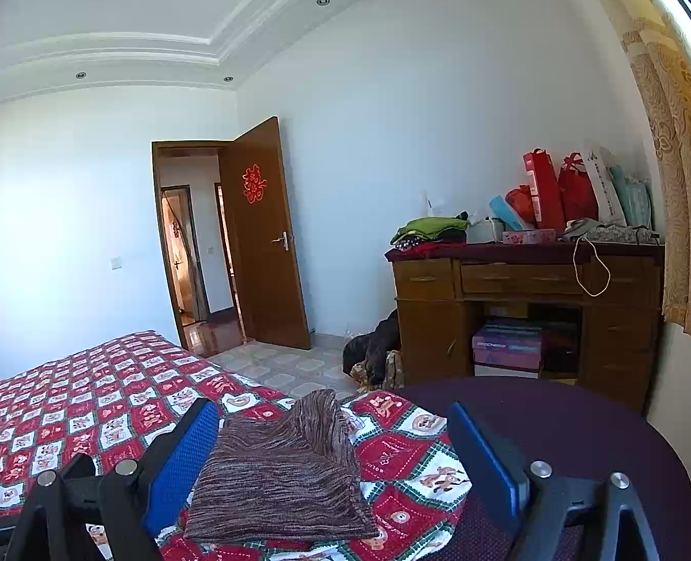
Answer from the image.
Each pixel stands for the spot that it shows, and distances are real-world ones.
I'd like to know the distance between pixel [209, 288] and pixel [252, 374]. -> 2.56 m
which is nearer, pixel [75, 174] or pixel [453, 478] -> Pixel [453, 478]
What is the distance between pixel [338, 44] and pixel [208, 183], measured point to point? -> 3.13 m
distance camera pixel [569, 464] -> 0.27 m
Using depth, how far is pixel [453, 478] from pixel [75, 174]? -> 3.02 m
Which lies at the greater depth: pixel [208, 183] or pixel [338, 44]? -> Pixel [208, 183]
